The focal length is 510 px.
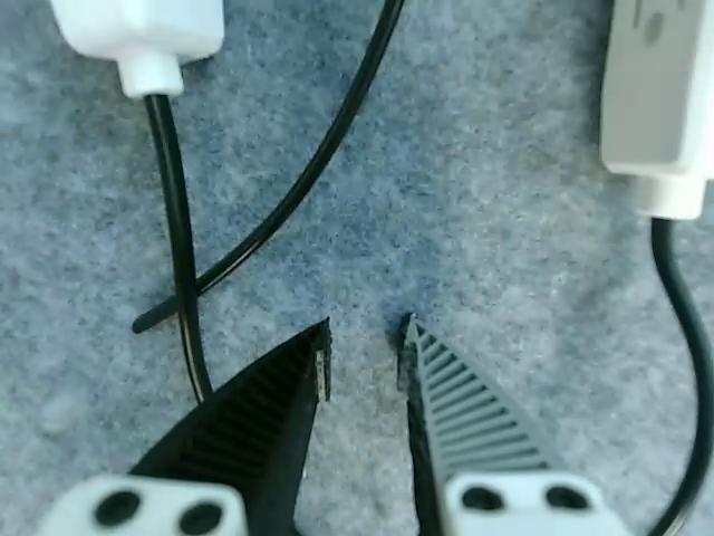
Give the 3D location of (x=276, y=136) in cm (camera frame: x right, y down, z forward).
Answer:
(-2.0, -3.6, 14.7)

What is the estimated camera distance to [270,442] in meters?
0.093

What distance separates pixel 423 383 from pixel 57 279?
0.123 m

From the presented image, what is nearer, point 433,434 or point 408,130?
point 433,434

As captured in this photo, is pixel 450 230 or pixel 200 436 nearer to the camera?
pixel 200 436

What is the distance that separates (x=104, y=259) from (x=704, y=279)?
175 millimetres

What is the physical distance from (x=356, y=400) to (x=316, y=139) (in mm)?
82

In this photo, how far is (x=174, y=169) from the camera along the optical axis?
0.127 meters

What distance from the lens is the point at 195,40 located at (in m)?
0.124

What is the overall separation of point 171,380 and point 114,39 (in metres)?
0.100

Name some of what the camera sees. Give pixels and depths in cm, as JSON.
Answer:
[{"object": "pale white block", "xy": [659, 101], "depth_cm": 11.6}]

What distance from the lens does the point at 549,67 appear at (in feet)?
0.442

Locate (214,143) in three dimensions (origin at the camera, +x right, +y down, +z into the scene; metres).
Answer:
(-0.038, -0.035, 0.149)

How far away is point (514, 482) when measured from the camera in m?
0.077

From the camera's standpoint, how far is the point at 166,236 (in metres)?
0.155

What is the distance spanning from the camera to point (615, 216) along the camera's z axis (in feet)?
0.463

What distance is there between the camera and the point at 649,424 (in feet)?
0.498
